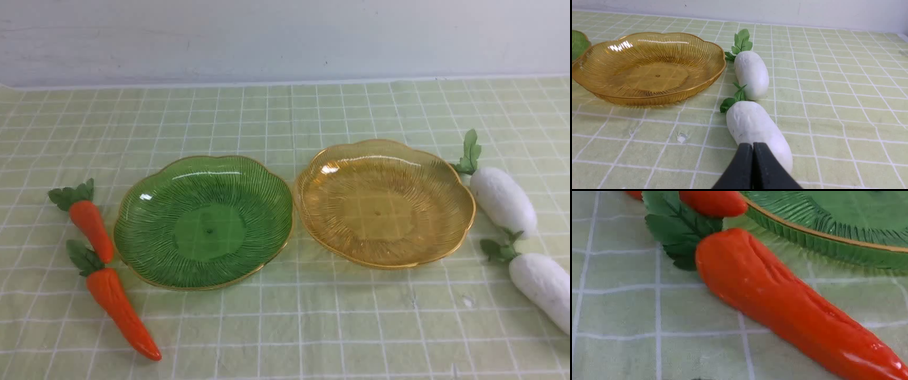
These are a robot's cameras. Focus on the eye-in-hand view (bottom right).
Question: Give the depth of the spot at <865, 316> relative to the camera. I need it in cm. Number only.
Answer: 31.0

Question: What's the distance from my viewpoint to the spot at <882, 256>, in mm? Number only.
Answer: 305

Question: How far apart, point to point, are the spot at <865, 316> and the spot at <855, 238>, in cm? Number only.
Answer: 7.4

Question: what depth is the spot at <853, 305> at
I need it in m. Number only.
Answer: 0.316

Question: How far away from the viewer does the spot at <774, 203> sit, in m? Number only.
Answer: 0.390

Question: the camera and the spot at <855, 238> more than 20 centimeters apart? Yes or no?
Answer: Yes

